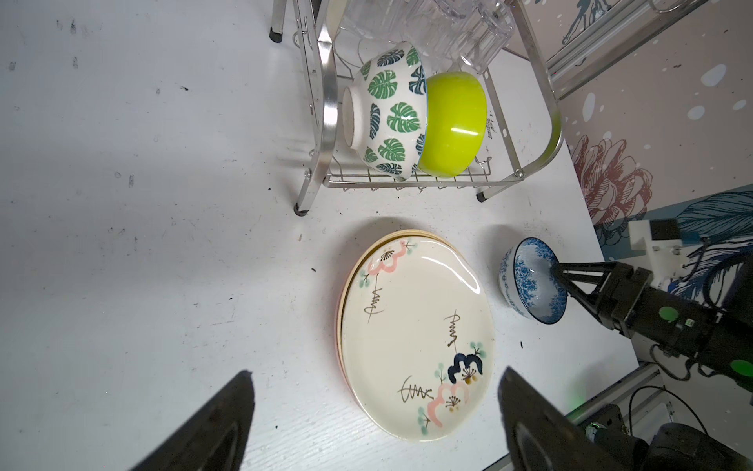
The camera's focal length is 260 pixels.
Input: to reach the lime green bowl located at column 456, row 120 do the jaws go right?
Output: Yes
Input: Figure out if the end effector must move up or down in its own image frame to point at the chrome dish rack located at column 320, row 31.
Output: Up
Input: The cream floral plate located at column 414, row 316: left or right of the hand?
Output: Right
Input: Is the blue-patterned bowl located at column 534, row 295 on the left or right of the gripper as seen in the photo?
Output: Right
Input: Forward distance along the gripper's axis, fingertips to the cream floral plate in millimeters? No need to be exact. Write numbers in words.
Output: One hundred seventy-three millimetres
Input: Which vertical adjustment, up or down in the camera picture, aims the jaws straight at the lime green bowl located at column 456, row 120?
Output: Up
